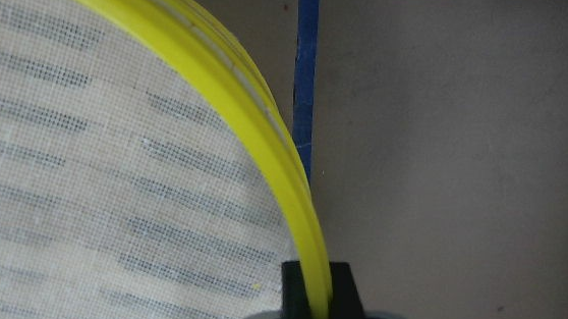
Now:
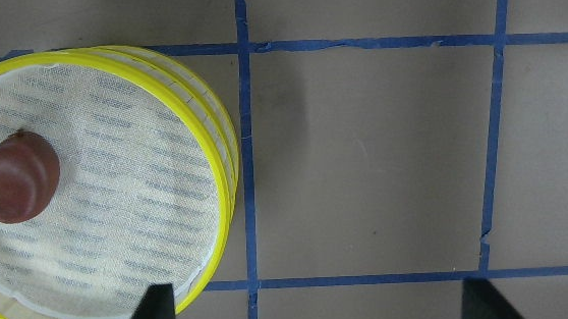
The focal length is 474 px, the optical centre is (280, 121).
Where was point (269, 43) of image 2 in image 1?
out of view
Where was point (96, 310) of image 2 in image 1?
out of view
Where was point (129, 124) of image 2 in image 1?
[81, 124]
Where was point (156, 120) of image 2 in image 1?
[150, 116]
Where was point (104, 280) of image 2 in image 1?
out of view
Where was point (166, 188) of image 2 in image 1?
[165, 268]
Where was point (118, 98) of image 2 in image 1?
[55, 57]
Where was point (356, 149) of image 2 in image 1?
[489, 172]
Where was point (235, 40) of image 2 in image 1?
out of view
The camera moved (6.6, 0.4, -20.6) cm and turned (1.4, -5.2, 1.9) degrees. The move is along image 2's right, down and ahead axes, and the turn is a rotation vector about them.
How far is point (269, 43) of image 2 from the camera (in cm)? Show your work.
Match in image 1: out of view, so can't triangulate
Depth ~ 43.1 cm
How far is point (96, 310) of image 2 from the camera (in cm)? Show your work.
Match in image 1: out of view, so can't triangulate
Depth ~ 38.2 cm
